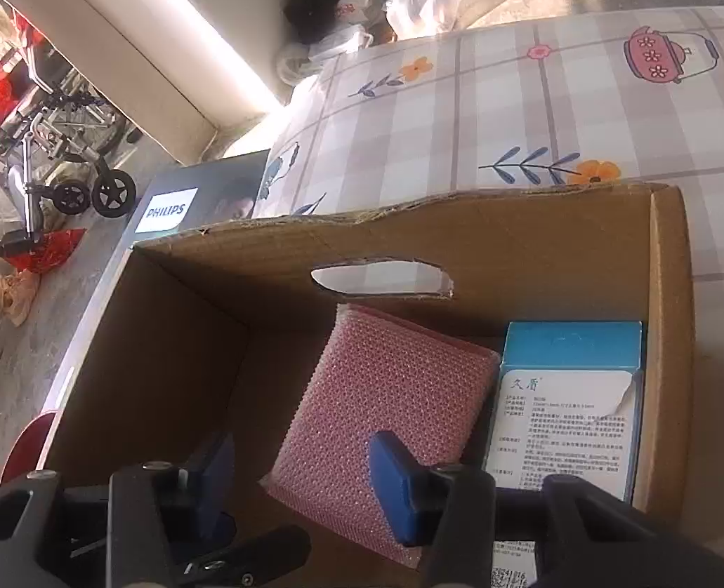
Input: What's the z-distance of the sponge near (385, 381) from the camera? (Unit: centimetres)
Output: roughly 26.9 centimetres
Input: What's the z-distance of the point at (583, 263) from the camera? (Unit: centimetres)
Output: roughly 20.8 centimetres
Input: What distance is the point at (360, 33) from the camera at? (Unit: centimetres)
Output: roughly 142.7 centimetres
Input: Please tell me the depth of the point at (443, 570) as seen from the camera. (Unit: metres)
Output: roughly 0.061 metres
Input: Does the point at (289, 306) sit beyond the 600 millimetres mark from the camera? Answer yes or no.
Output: no
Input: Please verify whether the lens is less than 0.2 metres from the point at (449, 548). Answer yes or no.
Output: yes
